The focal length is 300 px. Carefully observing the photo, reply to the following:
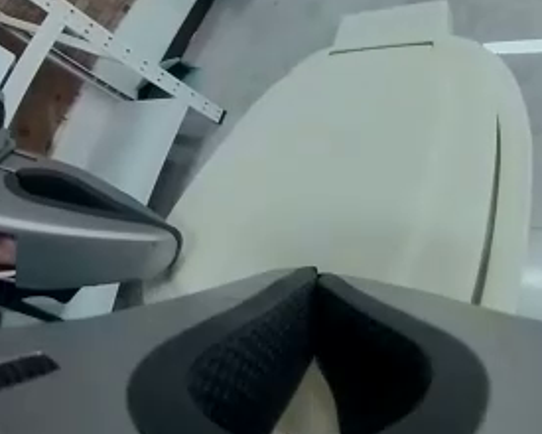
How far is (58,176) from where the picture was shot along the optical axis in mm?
162

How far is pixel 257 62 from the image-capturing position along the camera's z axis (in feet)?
3.119

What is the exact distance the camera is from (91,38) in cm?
61.8

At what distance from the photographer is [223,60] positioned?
110.4cm

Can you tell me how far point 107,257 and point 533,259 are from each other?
1.761ft

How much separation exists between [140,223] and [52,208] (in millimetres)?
44

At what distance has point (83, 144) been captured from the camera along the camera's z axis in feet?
4.019

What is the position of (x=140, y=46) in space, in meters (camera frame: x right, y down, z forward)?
(-0.663, -0.778, 1.249)

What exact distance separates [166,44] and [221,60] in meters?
0.444

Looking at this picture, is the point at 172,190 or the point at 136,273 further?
the point at 172,190

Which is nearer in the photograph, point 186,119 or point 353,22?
point 353,22

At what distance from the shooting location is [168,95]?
46.60 inches

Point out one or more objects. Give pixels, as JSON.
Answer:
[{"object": "lid", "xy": [369, 160]}]

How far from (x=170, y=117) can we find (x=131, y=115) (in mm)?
317

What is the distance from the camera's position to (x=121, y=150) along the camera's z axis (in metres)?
1.019

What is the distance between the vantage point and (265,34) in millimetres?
968

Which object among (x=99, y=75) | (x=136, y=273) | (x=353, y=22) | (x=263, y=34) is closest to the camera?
(x=136, y=273)

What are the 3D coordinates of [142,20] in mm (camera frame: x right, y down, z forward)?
(-669, -906, 1214)
